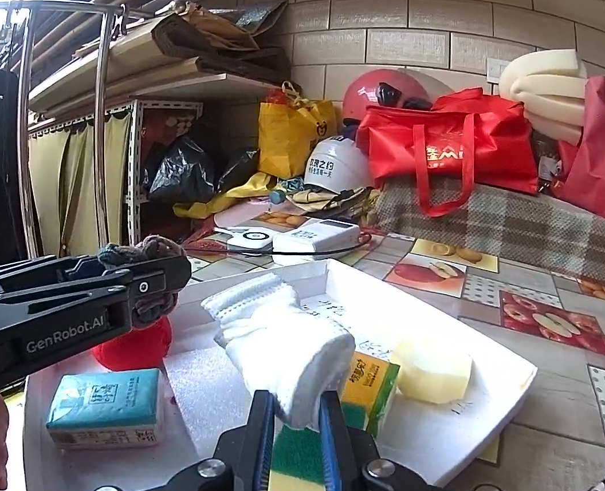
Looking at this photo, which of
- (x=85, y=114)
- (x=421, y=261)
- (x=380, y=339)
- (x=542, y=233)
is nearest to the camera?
(x=380, y=339)

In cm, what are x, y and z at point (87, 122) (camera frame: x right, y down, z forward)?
(-80.8, -51.4, 112.2)

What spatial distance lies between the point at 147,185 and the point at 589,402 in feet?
3.85

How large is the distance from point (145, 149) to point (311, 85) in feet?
1.96

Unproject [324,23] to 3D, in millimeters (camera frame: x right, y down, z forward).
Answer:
(79, -799, 1072)

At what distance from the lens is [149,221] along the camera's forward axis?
112.8cm

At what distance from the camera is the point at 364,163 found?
0.91 m

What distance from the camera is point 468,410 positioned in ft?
0.69

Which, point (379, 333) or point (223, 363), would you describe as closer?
point (223, 363)

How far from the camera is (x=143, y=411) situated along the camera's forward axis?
163mm

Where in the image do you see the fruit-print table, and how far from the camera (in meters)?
(558, 288), 0.459 meters

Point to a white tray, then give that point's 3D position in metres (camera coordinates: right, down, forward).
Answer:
(501, 397), at (0.149, 0.106, 0.214)

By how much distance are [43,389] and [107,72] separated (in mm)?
962

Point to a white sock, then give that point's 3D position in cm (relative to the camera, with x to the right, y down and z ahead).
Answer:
(286, 348), at (-0.6, 3.8, 12.6)

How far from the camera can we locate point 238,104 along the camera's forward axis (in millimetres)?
1231

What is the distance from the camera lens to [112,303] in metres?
0.12

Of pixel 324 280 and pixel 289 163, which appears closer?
pixel 324 280

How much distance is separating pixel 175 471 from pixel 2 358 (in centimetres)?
12.3

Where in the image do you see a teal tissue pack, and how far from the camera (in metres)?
(105, 406), 0.162 metres

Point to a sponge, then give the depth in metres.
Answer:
(302,456), 0.143 metres

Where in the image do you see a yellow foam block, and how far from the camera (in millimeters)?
(435, 368), 221 millimeters

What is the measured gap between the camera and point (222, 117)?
4.129ft

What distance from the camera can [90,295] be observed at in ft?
0.38
